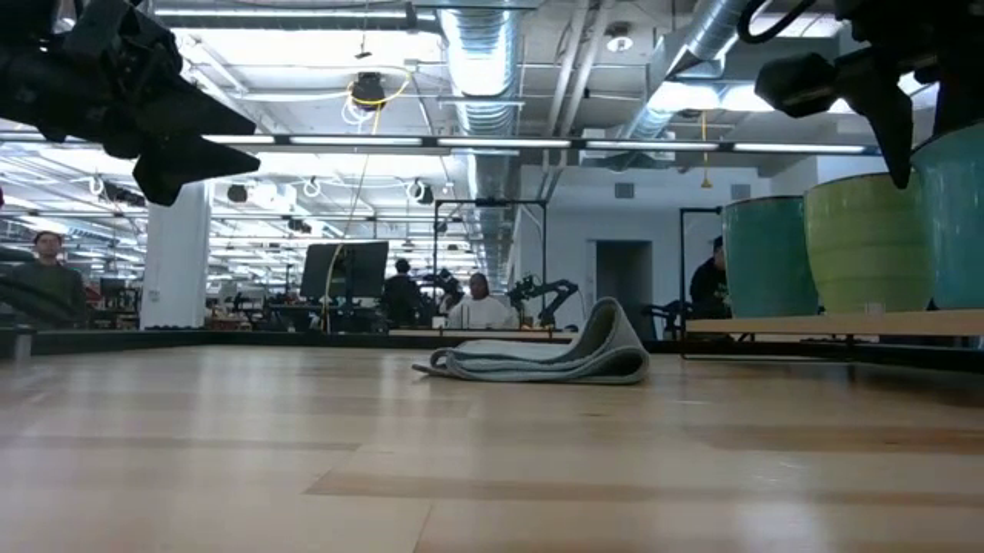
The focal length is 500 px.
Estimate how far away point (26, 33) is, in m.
0.370
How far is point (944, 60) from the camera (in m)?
0.286
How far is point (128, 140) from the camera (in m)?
0.400
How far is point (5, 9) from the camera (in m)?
0.356
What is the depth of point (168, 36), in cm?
40.9
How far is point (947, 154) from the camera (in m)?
0.292
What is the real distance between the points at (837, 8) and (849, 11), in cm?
0.9
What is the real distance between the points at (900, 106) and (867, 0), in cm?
8.9
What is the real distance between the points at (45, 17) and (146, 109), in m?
0.119
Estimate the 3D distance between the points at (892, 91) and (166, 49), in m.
0.542
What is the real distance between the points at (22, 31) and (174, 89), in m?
0.117
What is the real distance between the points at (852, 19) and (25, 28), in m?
0.566
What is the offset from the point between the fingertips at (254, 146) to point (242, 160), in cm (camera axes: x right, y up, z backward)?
-1.8, -0.8, -1.6
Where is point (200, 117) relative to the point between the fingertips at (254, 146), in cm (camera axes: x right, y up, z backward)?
-1.9, 1.0, 4.4
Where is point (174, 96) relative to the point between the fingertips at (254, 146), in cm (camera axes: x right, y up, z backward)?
-3.7, 2.6, 4.5
